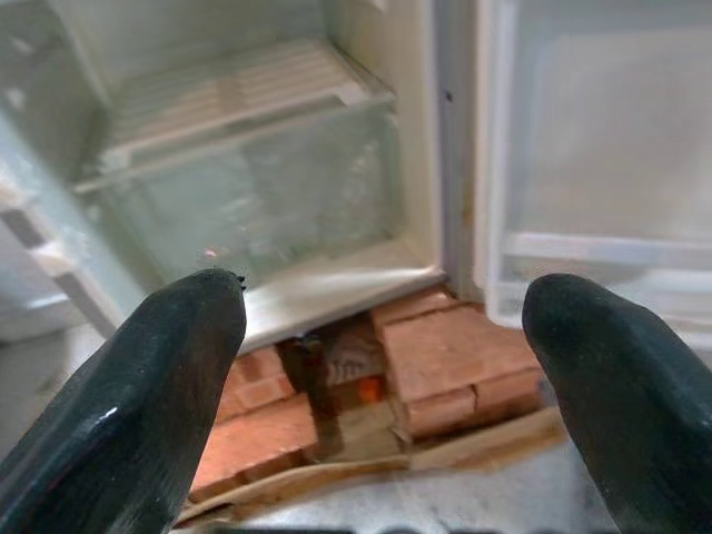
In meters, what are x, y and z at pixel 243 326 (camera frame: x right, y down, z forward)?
(-0.026, 0.014, 0.104)

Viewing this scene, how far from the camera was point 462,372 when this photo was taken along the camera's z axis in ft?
1.972

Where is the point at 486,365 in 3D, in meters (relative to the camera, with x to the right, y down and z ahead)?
(0.171, 0.133, 0.606)

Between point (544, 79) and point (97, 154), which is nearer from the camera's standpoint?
point (544, 79)

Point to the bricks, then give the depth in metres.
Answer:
(445, 356), 0.602 metres

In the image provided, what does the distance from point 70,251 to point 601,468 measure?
0.502 metres

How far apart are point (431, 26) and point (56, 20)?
19.48 inches

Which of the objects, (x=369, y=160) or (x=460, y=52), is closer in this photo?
(x=460, y=52)

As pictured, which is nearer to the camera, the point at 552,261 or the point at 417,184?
the point at 552,261

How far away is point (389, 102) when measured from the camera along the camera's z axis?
0.546m

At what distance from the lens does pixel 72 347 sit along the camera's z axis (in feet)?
3.153

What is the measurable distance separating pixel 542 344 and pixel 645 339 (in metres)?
0.029

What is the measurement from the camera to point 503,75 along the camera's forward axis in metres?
0.331

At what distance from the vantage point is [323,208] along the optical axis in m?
0.625

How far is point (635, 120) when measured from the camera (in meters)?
0.371

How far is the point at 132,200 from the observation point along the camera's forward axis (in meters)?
0.521

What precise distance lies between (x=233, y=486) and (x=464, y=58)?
2.027ft

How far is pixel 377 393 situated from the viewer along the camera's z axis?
2.533 ft
